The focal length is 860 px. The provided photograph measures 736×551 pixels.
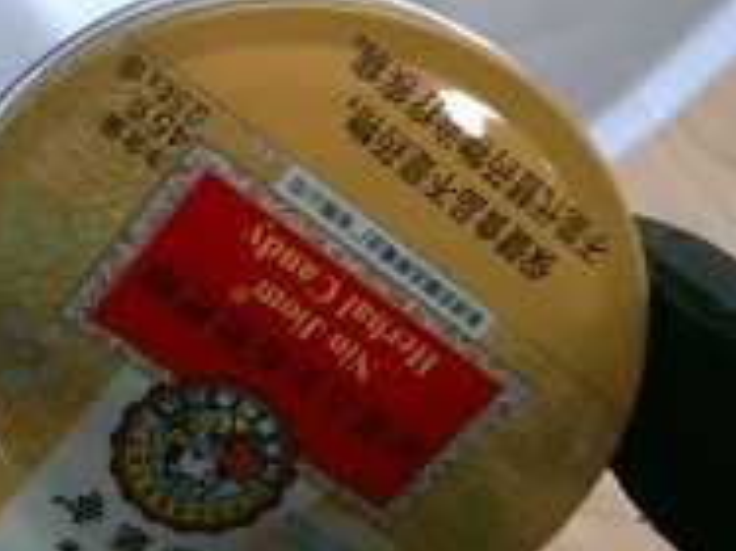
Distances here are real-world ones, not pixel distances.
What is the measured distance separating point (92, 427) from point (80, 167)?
24 mm

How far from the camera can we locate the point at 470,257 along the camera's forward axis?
0.078 m

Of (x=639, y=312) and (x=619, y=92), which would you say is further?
(x=619, y=92)

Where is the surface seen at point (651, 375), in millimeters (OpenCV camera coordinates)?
(26, 9, 90)

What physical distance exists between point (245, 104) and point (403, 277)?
21mm

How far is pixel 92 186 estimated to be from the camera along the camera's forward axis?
0.069 m

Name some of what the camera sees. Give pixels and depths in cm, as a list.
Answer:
- round gold candy tin (281, 308): 7.6 cm

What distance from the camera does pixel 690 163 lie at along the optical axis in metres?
0.283

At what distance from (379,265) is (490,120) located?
0.051 feet

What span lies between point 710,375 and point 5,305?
0.203 ft

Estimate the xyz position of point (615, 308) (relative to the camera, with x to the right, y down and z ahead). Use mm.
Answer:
(22, 3, 83)

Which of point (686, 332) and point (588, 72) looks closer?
point (686, 332)

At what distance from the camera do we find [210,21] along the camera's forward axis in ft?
0.221

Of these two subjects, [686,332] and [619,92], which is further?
[619,92]

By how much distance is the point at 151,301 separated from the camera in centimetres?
7.3

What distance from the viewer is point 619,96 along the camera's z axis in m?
0.273

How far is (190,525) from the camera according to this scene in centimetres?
8.1

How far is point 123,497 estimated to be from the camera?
0.079 m
